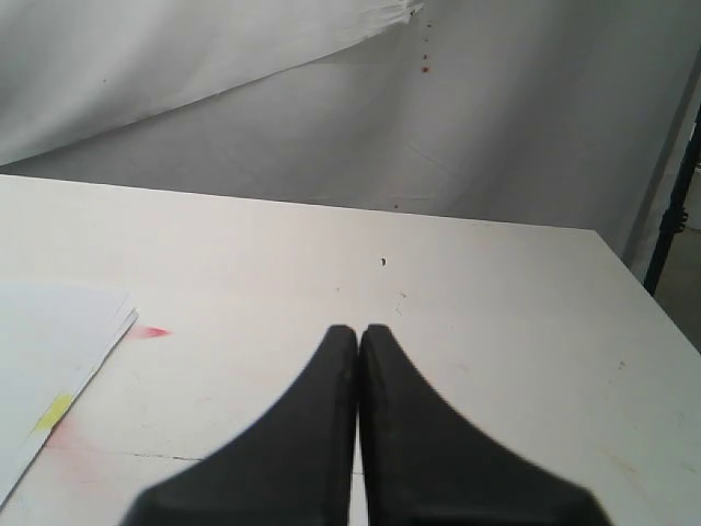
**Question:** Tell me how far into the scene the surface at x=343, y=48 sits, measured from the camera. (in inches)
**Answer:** 33.4 in

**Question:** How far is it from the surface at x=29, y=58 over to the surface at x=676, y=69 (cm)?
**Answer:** 102.8 cm

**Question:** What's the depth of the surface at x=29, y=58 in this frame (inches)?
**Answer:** 33.4 in

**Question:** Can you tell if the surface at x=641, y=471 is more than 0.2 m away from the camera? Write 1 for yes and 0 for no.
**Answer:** 1

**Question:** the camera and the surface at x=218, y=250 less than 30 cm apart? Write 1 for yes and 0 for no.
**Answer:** 0

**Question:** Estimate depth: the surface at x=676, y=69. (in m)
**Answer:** 0.880 m

